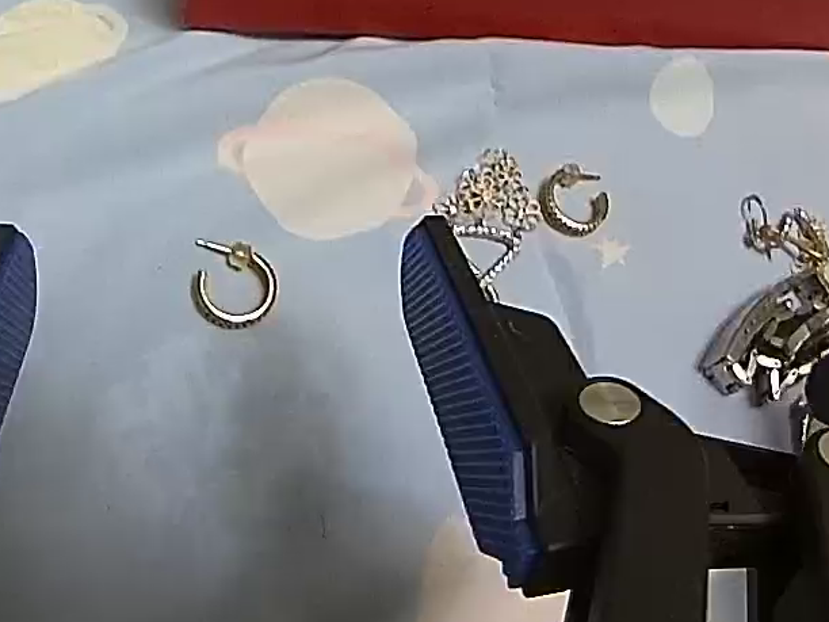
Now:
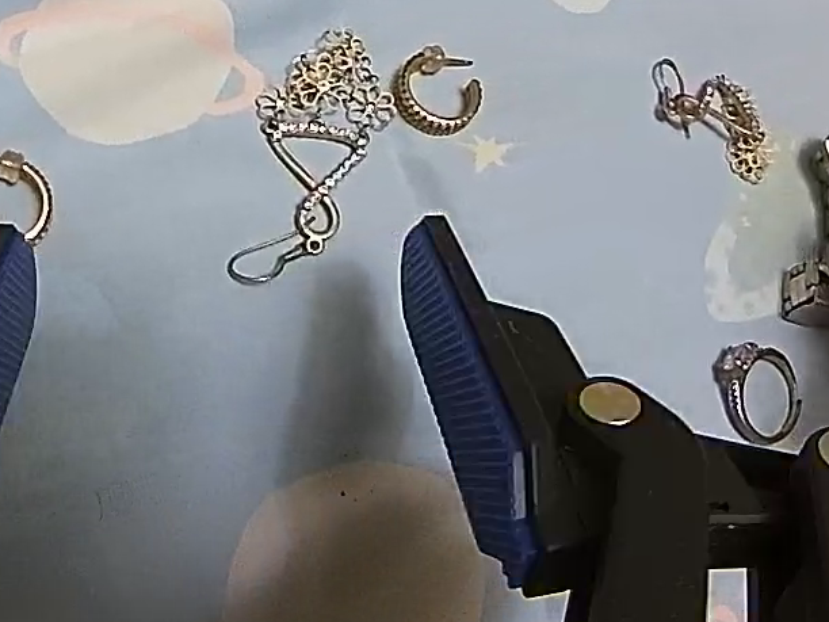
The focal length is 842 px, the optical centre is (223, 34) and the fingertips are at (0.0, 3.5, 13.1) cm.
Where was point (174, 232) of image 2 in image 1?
[368, 312]
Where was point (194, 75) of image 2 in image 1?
[384, 184]
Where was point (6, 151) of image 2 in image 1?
[237, 243]
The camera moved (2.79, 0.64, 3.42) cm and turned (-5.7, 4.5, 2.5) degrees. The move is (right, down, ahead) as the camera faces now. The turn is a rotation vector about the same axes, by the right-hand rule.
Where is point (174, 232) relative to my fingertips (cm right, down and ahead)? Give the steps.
In image 1: (368, 312)
Lens distortion: too large to triangulate
Depth by eye ≈ 14.0 cm
Right of the camera = (x − centre x) × depth / focal length = (174 − 223) × 14.0 / 842 = -0.8 cm
Down from the camera = (y − centre y) × depth / focal length = (232 − 34) × 14.0 / 842 = 3.3 cm
From the fingertips = (right, down, depth) − fingertips = (-0.8, 3.3, 14.0) − (0.0, 3.5, 13.1) = (-0.8, -0.2, 0.9) cm
Between the fingers? maybe
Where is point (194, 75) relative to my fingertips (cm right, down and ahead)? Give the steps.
In image 1: (384, 184)
Lens distortion: small
With the camera's turn undone = (384, 184) rotated by (5.7, -4.5, -2.5) degrees = (319, 92)
Parallax in x = 319 − 194 = 125 px
Pixels from centre = 319 − 223 = 96 px
Depth = (focal length × move right − pixels from centre × move ahead) / parallax = (842 × 2.79 − 96 × 3.42) / 125 = (2349.18 − 328.32) / 125 = 2020.86 / 125 = 16.2 cm
Right of the camera = (x − centre x) × depth / focal length = (194 − 223) × 16.2 / 842 = -0.6 cm
Down from the camera = (y − centre y) × depth / focal length = (75 − 34) × 16.2 / 842 = 0.8 cm
From the fingertips = (right, down, depth) − fingertips = (-0.6, 0.8, 16.2) − (0.0, 3.5, 13.1) = (-0.6, -2.7, 3.1) cm
Between the fingers? no
